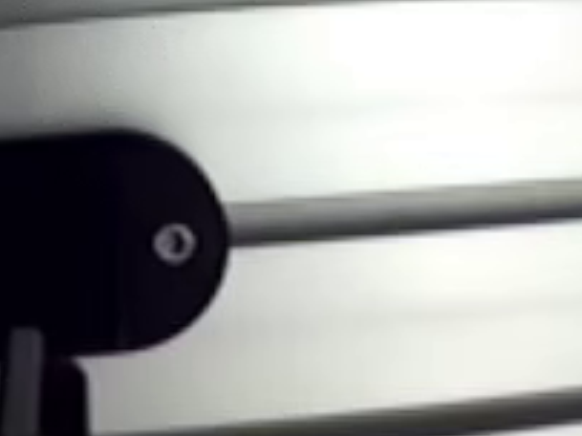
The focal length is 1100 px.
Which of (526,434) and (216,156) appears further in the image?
(526,434)

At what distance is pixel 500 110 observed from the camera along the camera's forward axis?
0.234m

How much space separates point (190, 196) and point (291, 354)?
1.80 inches

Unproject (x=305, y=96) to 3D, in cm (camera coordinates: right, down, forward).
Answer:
(0.3, -2.5, 22.6)

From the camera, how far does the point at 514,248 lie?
0.796ft

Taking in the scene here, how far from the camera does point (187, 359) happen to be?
23.5 centimetres

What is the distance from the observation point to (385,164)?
0.232 metres

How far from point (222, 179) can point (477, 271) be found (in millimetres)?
61

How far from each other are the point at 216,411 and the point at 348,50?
83 mm

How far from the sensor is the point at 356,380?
0.243 metres

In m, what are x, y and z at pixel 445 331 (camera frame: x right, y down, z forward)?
(0.035, 0.025, 0.244)

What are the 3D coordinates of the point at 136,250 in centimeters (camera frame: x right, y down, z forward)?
(-3.1, 0.7, 21.6)

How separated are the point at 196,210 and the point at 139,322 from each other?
0.025 m

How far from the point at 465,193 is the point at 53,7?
0.322 ft

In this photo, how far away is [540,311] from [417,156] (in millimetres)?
48

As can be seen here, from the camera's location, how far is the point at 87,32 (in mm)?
216

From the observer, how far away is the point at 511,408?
26.0 cm

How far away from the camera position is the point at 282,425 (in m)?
0.250

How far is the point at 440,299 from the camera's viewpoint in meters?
0.242
